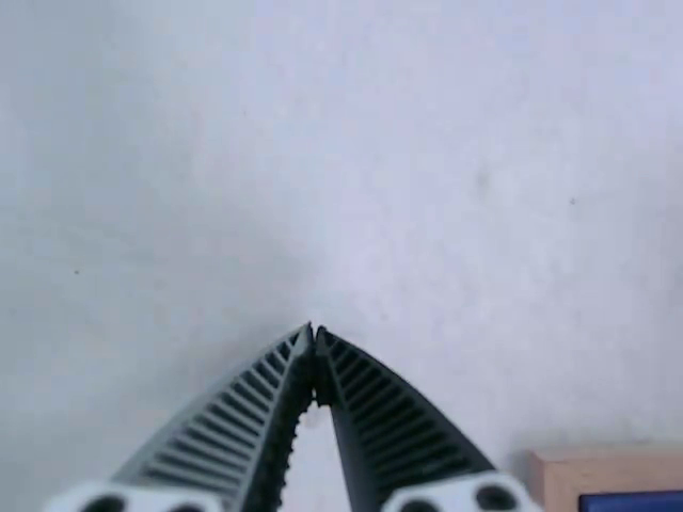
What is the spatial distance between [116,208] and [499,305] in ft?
0.35

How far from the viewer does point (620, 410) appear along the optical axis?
134 mm

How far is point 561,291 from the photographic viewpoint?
0.13m

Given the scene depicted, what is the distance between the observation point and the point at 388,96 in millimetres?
130

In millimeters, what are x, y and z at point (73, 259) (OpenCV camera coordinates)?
(-68, 3, 129)

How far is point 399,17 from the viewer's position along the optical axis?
13.0 cm

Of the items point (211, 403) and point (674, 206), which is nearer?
point (211, 403)

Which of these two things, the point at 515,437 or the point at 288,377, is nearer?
the point at 288,377

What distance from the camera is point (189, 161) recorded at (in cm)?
12.8

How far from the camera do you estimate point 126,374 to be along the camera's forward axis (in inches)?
5.08

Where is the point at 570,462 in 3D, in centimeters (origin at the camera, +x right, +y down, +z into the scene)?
(6.4, 5.6, 12.9)

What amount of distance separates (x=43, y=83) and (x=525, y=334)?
0.477 feet

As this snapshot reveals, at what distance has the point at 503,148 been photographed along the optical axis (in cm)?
13.2

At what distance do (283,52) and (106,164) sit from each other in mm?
55

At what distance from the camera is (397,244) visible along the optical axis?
5.14 inches

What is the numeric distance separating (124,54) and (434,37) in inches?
3.24

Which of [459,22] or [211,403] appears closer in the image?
[211,403]

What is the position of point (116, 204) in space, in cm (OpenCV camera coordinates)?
(-5.6, -1.2, 12.9)

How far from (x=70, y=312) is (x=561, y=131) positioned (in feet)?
0.46

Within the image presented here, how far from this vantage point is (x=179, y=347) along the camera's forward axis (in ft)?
0.42

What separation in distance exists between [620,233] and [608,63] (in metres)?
0.05
